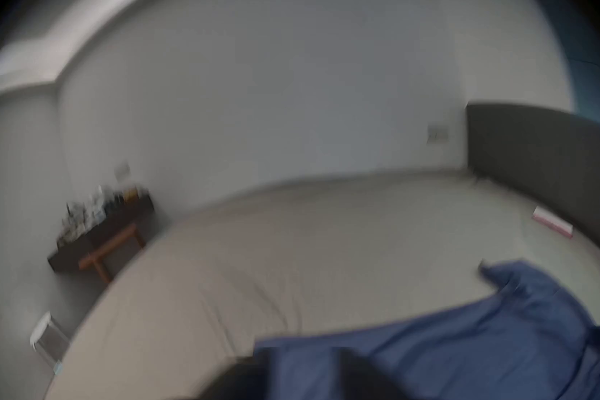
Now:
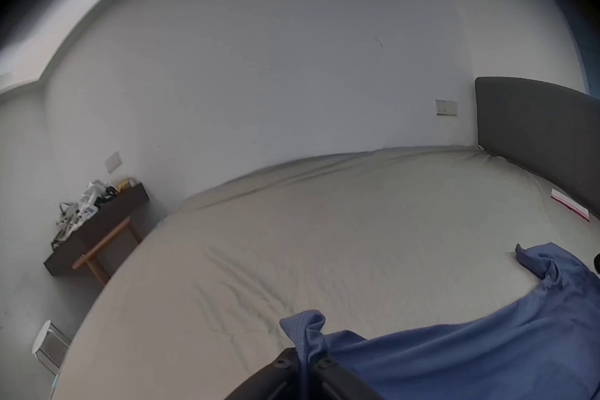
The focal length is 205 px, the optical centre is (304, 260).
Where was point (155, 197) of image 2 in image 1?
[159, 206]
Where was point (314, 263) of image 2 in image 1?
[299, 274]
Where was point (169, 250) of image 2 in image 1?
[173, 258]
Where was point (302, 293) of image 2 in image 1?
[288, 298]
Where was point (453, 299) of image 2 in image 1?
[415, 306]
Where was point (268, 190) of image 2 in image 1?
[265, 208]
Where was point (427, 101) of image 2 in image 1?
[418, 125]
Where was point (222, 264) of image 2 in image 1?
[221, 272]
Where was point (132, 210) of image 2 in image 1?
[137, 216]
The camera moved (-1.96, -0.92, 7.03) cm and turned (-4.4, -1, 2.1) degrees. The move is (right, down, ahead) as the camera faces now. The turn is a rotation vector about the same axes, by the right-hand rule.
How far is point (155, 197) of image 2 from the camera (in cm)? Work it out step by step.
Same point in image 1: (159, 206)
Lens distortion: too large to triangulate
Depth ≈ 111.7 cm
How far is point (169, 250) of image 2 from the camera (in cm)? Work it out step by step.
Same point in image 1: (173, 258)
Lens distortion: too large to triangulate
Depth ≈ 58.5 cm
